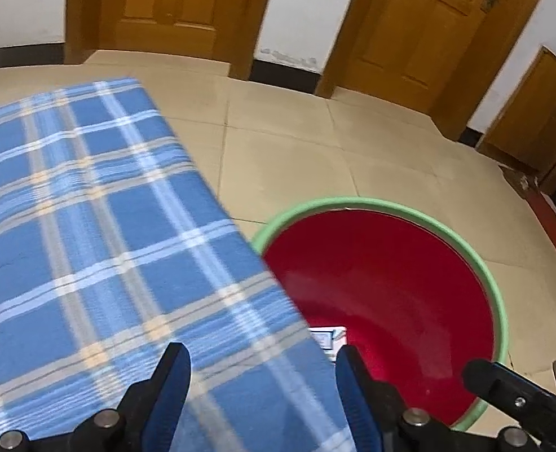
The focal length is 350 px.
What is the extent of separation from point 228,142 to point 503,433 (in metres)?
1.272

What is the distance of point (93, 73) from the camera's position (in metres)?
1.404

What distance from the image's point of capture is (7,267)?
16.5 cm

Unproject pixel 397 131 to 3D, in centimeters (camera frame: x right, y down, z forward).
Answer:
(64.6, -51.9, 175.7)

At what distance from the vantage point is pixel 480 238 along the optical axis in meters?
1.331

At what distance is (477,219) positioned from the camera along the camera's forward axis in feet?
4.721

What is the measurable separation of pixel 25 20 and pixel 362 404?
2072 millimetres

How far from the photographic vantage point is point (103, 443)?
0.059 meters

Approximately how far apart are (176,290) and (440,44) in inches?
85.36

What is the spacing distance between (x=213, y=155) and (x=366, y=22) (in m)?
1.213

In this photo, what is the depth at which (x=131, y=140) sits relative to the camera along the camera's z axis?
27.0 centimetres

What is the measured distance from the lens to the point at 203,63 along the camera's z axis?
5.519ft

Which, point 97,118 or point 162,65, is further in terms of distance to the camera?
point 162,65

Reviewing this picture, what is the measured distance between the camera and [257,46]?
5.037 ft

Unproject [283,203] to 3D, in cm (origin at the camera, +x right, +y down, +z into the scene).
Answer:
(1.9, -7.1, 111.0)

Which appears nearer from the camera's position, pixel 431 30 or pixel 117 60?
pixel 117 60

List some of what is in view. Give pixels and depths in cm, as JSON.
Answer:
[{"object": "blue plaid tablecloth", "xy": [90, 228], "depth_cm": 20.1}, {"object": "tiled floor", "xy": [356, 143], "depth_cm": 151.8}]

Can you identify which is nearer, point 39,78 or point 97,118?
point 97,118
